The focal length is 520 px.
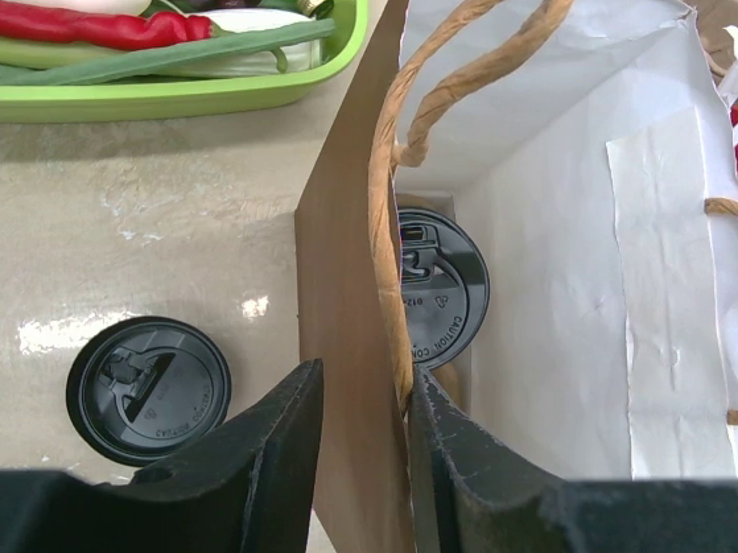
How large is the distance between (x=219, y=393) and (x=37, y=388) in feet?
0.385

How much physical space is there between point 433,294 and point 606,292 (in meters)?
0.089

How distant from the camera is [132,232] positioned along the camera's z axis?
37.2 cm

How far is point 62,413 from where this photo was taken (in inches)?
13.48

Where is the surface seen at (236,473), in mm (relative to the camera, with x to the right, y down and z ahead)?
(-18, 27, 71)

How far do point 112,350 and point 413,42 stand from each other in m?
0.264

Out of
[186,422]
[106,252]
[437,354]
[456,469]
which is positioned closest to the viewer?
[456,469]

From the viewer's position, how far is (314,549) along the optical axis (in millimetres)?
367

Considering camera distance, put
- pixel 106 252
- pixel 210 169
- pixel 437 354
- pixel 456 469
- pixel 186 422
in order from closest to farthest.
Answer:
1. pixel 456 469
2. pixel 437 354
3. pixel 186 422
4. pixel 106 252
5. pixel 210 169

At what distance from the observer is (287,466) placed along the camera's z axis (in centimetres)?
9.0

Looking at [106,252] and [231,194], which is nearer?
[106,252]

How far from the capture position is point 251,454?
0.266ft

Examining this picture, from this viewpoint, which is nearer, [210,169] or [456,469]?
[456,469]

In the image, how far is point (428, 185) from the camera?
0.377 m

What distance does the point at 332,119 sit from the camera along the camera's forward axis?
42.6 cm

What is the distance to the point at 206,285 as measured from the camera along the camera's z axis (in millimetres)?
379

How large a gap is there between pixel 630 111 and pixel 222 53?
225 mm

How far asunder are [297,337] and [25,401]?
18.0cm

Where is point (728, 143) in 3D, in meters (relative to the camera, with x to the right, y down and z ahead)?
(0.140, -0.052, 0.193)

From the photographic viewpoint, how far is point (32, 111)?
333mm

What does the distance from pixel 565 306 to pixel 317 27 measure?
237 mm

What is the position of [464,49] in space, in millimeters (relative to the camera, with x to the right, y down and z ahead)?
(38, -91, 207)

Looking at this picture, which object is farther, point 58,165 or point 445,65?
point 58,165
